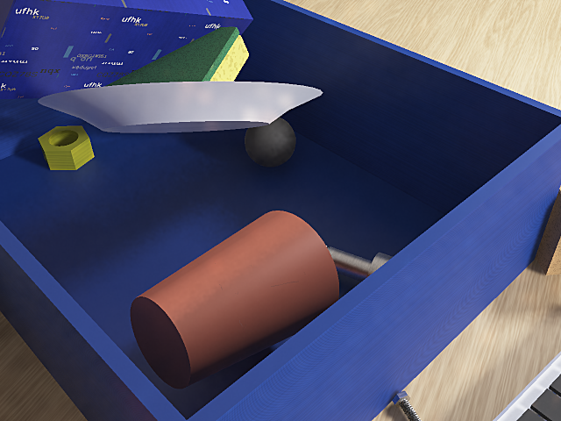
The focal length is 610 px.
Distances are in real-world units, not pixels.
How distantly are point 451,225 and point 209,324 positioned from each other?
127mm

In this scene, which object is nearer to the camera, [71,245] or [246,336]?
[246,336]

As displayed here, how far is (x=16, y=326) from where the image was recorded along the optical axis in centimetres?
39.2

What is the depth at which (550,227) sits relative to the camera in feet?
1.375

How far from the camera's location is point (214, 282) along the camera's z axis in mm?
309

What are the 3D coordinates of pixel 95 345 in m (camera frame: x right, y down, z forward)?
(-0.073, 0.054, 0.245)

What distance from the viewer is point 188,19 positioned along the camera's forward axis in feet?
1.395

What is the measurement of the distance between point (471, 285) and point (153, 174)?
0.285 metres

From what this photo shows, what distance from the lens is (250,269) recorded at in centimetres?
31.8

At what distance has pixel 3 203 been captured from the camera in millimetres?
499

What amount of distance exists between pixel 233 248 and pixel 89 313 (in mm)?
138

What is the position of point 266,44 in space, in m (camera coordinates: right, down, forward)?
(-0.013, -0.148, 0.545)

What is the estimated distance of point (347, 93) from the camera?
1.631 feet

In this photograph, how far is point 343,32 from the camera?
1.541ft

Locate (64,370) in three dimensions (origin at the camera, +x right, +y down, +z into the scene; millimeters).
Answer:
(-115, 85, 328)

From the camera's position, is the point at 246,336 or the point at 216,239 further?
the point at 216,239

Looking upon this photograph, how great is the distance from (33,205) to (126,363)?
0.300 metres

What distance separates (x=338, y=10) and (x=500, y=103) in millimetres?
446

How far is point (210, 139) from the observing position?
0.565 meters

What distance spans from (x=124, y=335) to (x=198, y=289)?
0.116 meters
